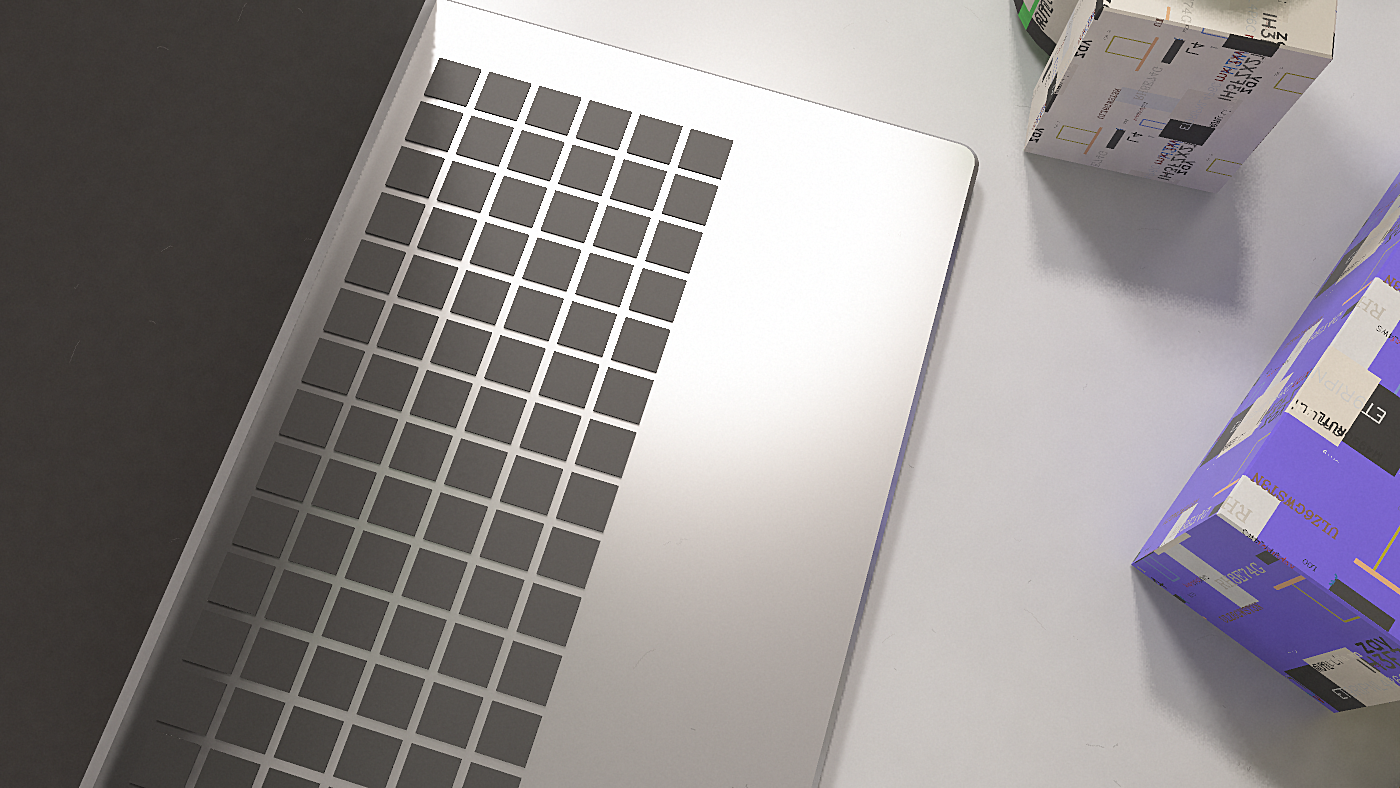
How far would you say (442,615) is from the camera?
0.412m

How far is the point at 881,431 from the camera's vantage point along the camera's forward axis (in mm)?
437

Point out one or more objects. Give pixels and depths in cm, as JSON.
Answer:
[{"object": "laptop", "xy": [439, 399], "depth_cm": 43.4}]

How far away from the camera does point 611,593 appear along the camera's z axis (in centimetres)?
41.6

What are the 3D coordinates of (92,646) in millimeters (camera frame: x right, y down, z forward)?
(-172, 71, 373)

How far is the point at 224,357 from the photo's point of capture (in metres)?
0.403

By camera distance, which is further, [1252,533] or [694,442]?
[694,442]

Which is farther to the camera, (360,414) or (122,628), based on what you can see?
(360,414)

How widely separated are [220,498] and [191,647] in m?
0.048

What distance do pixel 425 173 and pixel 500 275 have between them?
0.155ft

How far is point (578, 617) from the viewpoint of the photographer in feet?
1.357

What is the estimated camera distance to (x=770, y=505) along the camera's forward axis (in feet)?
1.402

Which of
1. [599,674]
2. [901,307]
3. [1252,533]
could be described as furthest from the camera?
[901,307]

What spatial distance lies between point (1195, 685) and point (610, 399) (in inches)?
8.31

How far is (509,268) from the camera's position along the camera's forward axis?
0.450m

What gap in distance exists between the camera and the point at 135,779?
393 millimetres

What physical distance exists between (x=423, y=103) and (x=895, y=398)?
0.646ft

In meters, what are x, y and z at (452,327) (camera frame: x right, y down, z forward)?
(-0.083, -0.022, 0.443)
